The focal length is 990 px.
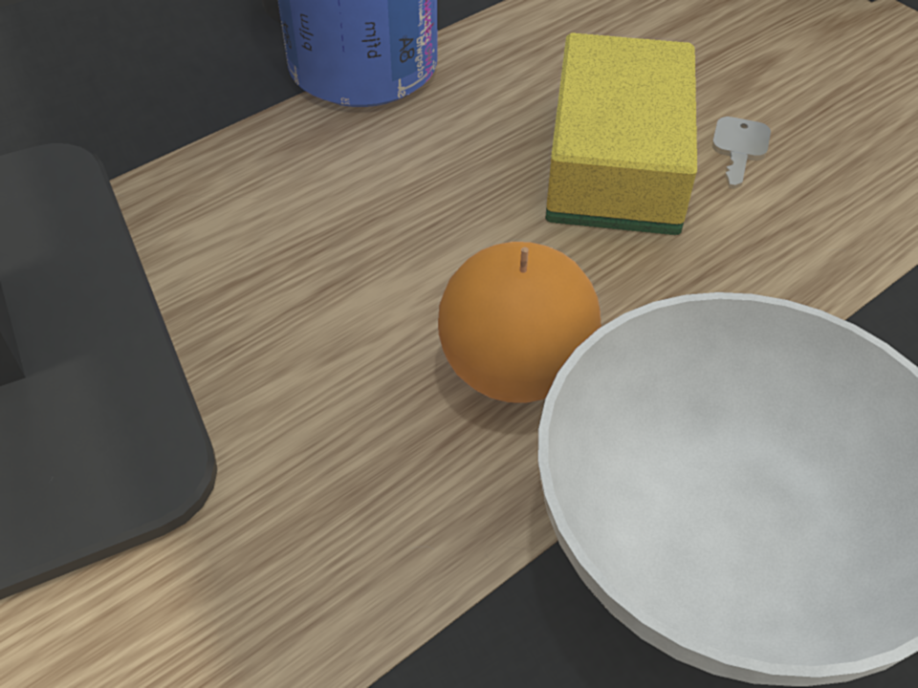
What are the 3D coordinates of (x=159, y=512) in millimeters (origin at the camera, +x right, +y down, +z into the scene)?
(-102, 57, 336)

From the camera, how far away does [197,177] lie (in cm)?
45.9

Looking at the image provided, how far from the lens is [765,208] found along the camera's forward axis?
0.447 metres

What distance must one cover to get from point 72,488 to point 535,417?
0.168 metres

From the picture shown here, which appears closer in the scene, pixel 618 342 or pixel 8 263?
pixel 618 342

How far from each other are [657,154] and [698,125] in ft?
0.280

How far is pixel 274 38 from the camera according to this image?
531 millimetres

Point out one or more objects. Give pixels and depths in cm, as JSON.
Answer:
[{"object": "sponge", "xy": [623, 135], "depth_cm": 42.0}, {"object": "bowl", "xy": [741, 485], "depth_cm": 35.0}]

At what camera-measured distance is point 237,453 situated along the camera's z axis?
363mm

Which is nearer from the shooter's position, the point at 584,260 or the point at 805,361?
the point at 805,361

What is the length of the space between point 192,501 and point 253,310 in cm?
9.6

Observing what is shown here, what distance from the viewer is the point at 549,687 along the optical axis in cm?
30.9

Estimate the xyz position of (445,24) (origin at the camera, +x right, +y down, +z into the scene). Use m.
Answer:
(-0.008, -0.175, 0.540)

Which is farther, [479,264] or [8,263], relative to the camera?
[8,263]

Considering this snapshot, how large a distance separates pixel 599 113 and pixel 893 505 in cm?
20.2

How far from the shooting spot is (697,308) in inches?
13.72

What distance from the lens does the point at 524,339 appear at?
338 mm

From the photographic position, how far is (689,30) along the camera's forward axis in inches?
21.13
